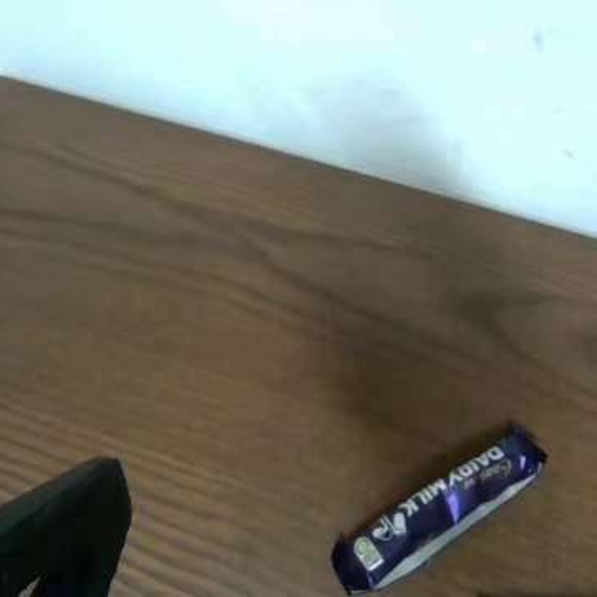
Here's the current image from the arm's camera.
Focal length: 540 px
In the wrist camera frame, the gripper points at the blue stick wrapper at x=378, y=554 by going down.
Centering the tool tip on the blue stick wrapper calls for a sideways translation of 5 millimeters to the right.
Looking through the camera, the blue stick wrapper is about 305 millimeters away.
